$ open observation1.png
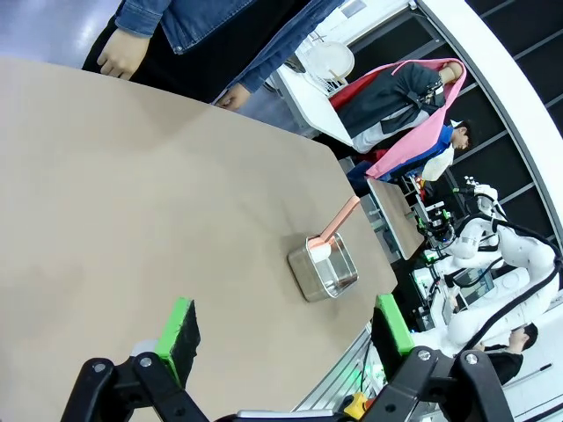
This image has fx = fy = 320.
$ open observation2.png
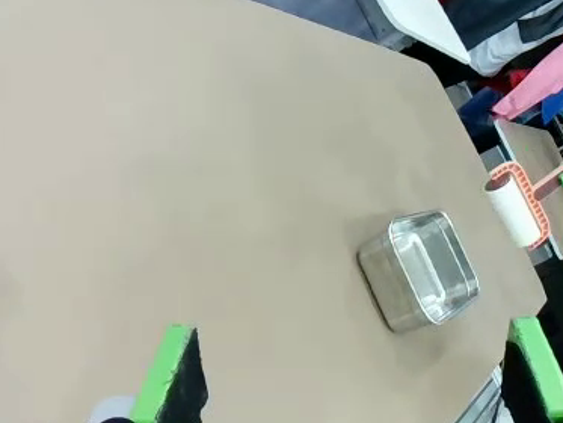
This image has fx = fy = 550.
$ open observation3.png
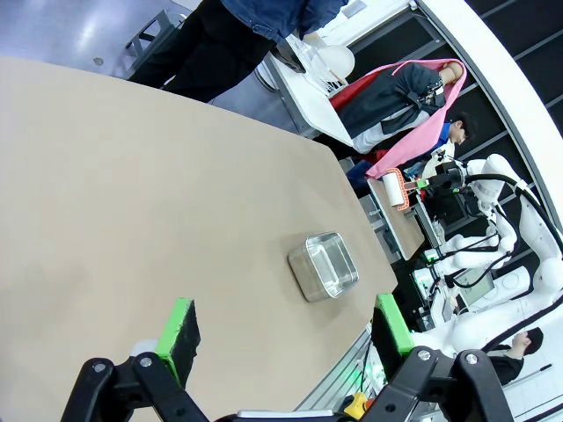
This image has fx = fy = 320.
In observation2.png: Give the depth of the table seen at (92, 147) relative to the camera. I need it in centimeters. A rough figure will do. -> 41
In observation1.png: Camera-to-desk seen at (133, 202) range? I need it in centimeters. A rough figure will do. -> 39
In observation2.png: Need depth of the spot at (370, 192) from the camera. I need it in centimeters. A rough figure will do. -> 71
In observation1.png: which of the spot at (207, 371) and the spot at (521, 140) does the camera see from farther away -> spot at (521, 140)
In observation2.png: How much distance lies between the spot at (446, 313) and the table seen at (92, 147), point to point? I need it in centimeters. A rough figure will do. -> 42
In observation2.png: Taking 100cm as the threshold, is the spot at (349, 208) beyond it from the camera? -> no
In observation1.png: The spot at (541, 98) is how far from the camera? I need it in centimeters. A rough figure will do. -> 313
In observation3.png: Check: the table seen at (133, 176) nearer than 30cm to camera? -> no
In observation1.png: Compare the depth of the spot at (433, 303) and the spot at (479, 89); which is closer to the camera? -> spot at (433, 303)
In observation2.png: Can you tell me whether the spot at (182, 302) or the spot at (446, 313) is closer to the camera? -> spot at (182, 302)
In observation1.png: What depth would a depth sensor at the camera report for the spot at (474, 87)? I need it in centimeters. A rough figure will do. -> 388
